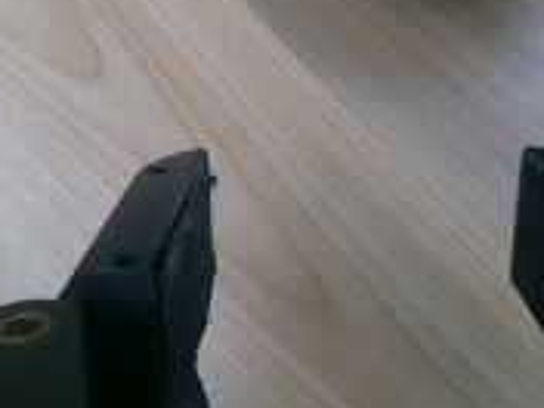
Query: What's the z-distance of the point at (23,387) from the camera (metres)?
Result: The point at (23,387) sits about 0.061 m away.
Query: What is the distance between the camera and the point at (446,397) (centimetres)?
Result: The depth is 15.6 cm.
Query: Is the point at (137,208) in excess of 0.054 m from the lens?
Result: Yes
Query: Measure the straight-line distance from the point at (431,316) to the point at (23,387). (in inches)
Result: Approximately 4.5 in.
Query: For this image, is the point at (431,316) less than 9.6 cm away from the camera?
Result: No
